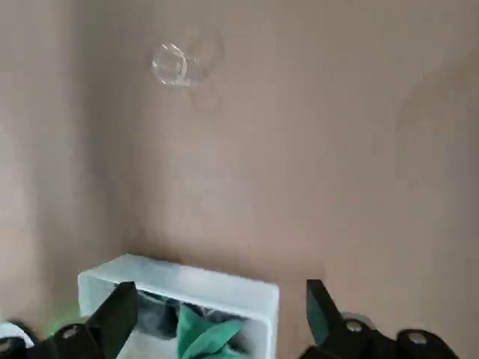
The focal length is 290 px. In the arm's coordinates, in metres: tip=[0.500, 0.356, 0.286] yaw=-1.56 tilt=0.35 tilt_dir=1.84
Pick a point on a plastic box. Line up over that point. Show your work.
Plastic box: at (250, 299)
Where the gripper would land: (301, 179)
Offset right in the picture ≈ -0.060 m
Offset up in the picture ≈ -0.171 m
Picture right, in the arm's axes = (cos(yaw), sin(yaw)) = (cos(-1.56), sin(-1.56)) = (0.011, -1.000)
Picture up, in the arm's axes = (-sin(yaw), cos(yaw)) = (1.000, 0.011)
Move = offset right × picture right + offset up × picture up = -0.060 × (0.011, -1.000) + (-0.171) × (1.000, 0.011) = (-0.172, 0.058) m
Target = tip + move = (0.500, 0.356) + (-0.172, 0.058) = (0.328, 0.414) m
Length of the move = √((-0.172)² + 0.058²) = 0.182 m
Lined up already (within 0.02 m)? 0.182 ≥ 0.02, so no
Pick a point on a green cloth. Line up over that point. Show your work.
Green cloth: at (203, 339)
Where the gripper would land: (301, 179)
Offset right in the picture ≈ -0.135 m
Offset up in the picture ≈ -0.256 m
Picture right, in the arm's axes = (cos(yaw), sin(yaw)) = (cos(-1.56), sin(-1.56)) = (0.011, -1.000)
Picture up, in the arm's axes = (-sin(yaw), cos(yaw)) = (1.000, 0.011)
Move = offset right × picture right + offset up × picture up = -0.135 × (0.011, -1.000) + (-0.256) × (1.000, 0.011) = (-0.257, 0.132) m
Target = tip + move = (0.500, 0.356) + (-0.257, 0.132) = (0.243, 0.488) m
Length of the move = √((-0.257)² + 0.132²) = 0.289 m
Lined up already (within 0.02 m)? 0.289 ≥ 0.02, so no
